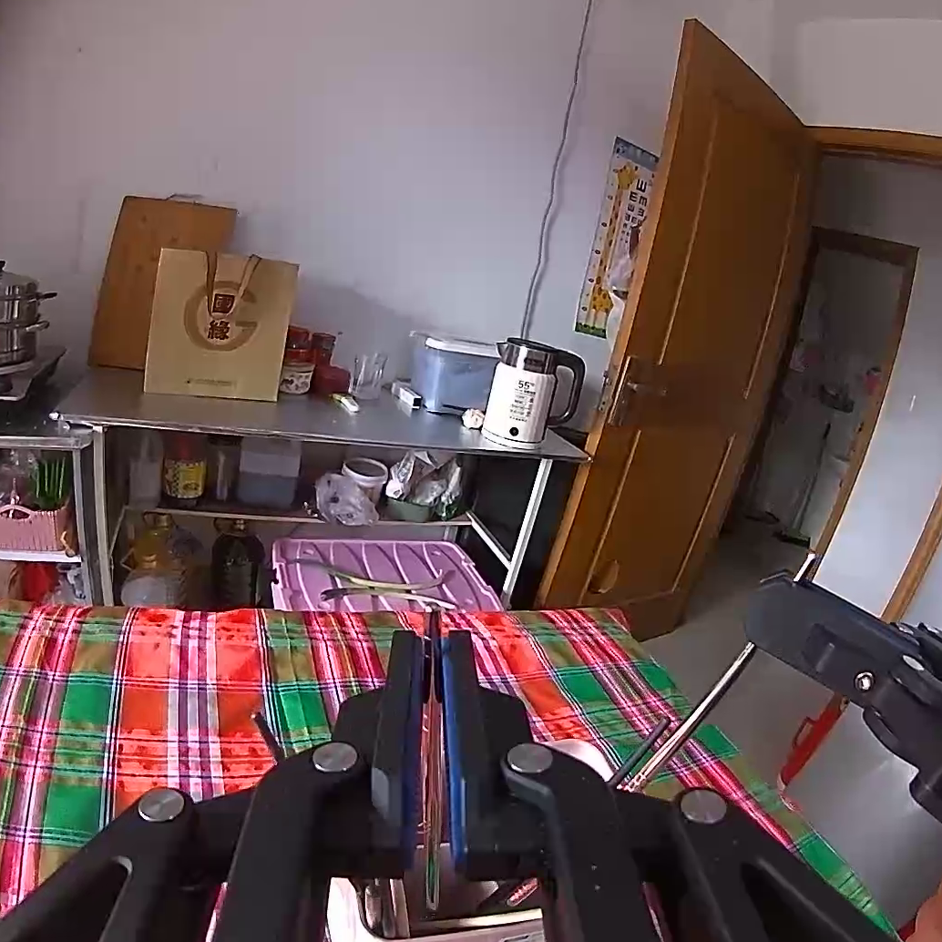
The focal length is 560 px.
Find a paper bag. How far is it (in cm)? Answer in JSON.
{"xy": [220, 325], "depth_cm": 109.7}
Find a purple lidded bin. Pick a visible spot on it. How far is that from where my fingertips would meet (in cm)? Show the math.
Where the fingertips would meet: at (434, 647), depth ≈ 13.1 cm
Purple lidded bin: at (379, 576), depth ≈ 138.5 cm
Forward = object depth − fingertip depth = 138.5 − 13.1 = 125.4 cm
Right of the fingertips ≈ -13.9 cm
Down from the fingertips ≈ 15.0 cm
Distance = √(forward² + right² + down²) = √(125.4² + (-13.9)² + 15.0²) = 127.1 cm
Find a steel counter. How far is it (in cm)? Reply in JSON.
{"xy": [306, 421], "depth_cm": 115.2}
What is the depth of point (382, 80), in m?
1.19
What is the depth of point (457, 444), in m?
1.23
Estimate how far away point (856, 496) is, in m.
2.25
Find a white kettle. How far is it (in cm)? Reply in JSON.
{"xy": [529, 394], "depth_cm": 122.3}
